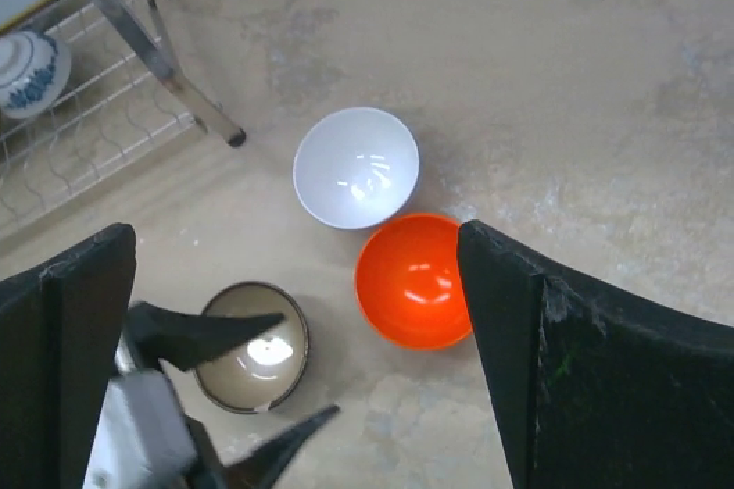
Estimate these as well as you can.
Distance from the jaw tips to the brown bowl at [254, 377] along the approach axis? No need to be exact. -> About 9 cm
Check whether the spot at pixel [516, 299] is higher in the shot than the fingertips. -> No
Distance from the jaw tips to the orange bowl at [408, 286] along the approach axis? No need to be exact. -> About 15 cm
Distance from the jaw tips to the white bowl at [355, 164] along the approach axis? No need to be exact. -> About 26 cm
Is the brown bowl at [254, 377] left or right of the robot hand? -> Left
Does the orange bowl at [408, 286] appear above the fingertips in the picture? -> No
